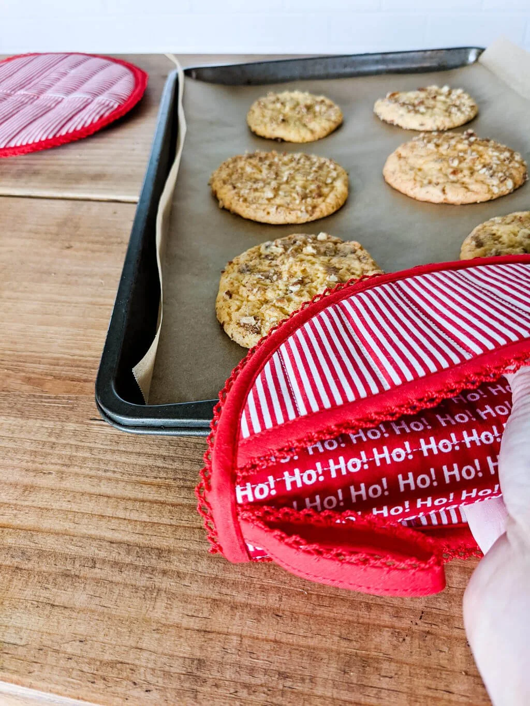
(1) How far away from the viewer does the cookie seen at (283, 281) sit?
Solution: Approx. 40.6 cm.
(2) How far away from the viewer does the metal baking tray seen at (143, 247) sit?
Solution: Approx. 42.0 cm.
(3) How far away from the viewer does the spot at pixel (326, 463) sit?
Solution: Approx. 24.8 cm.
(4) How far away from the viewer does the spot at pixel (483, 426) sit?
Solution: Approx. 25.6 cm.
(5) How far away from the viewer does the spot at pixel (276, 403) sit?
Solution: Approx. 25.1 cm.
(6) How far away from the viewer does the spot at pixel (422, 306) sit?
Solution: Approx. 27.7 cm.
